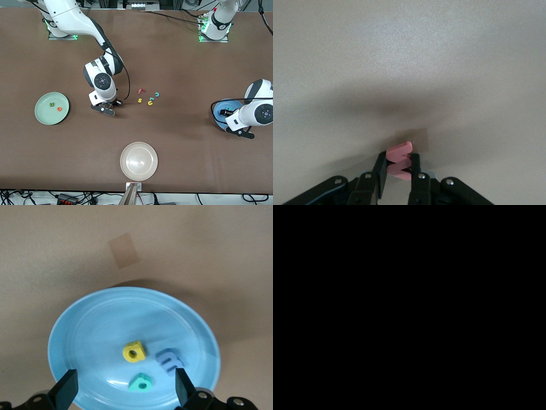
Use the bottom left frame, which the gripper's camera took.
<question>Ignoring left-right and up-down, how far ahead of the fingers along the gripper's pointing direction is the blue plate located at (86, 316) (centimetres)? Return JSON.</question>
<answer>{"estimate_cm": 2.9}</answer>
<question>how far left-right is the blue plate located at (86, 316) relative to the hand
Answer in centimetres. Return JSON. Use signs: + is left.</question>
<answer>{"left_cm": 4.9}</answer>
